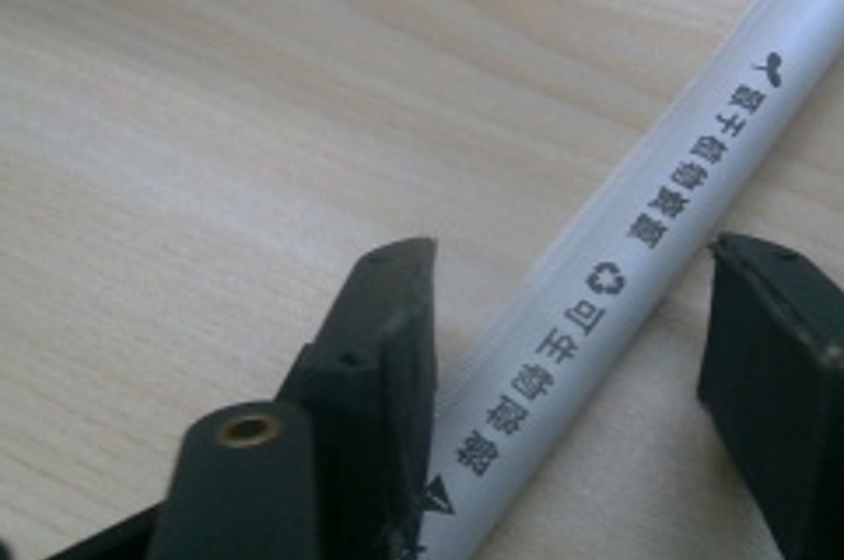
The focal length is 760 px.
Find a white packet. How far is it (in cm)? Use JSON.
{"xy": [551, 341], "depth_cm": 10.8}
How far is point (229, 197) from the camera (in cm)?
12.9
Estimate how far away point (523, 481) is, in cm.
10.4
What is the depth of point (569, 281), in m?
0.111
